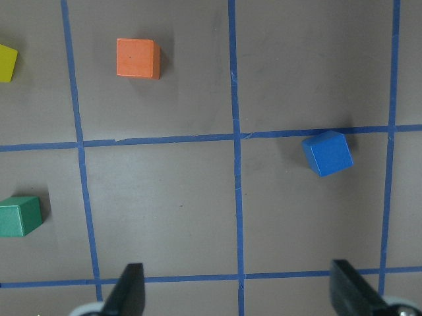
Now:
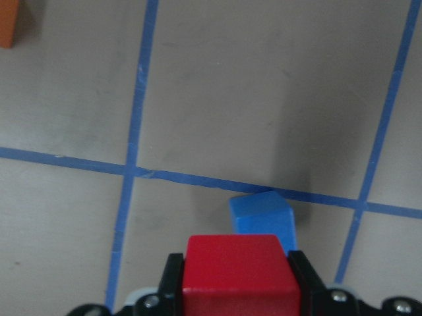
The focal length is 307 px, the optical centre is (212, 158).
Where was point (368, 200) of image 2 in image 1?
[396, 124]
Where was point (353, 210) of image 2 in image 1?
[386, 133]
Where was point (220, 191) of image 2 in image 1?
[294, 137]
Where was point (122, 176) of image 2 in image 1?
[233, 140]
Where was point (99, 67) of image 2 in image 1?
[209, 78]
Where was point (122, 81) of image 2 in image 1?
[223, 83]
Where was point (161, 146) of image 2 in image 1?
[252, 117]
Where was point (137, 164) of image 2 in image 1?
[240, 131]
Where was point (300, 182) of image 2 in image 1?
[345, 121]
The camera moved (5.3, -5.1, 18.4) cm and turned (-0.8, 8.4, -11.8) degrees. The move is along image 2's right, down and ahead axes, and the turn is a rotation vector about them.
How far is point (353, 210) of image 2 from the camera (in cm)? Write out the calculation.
Match in image 1: (386, 133)
Lens distortion: small
With the camera's turn undone = (386, 133) rotated by (0.8, -8.4, 11.8) degrees = (333, 160)
Parallax in y = 160 - 210 = -50 px
Pixels from centre = 160 - 158 = 2 px
Depth = (focal length × move down - pixels from centre × move ahead) / parallax = (307 × (-5.1) - 2 × 18.4) / (-50) = (-1565.7 - 36.8) / (-50) = -1602.5 / (-50) = 32.0 cm
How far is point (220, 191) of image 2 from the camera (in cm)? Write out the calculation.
Match in image 1: (294, 137)
Lens distortion: small
With the camera's turn undone = (294, 137) rotated by (0.8, -8.4, 11.8) degrees = (251, 146)
Parallax in y = 146 - 191 = -45 px
Pixels from centre = 146 - 158 = -12 px
Depth = (focal length × move down - pixels from centre × move ahead) / parallax = (307 × (-5.1) - (-12) × 18.4) / (-45) = (-1565.7 - (-220.8)) / (-45) = -1344.9 / (-45) = 29.9 cm
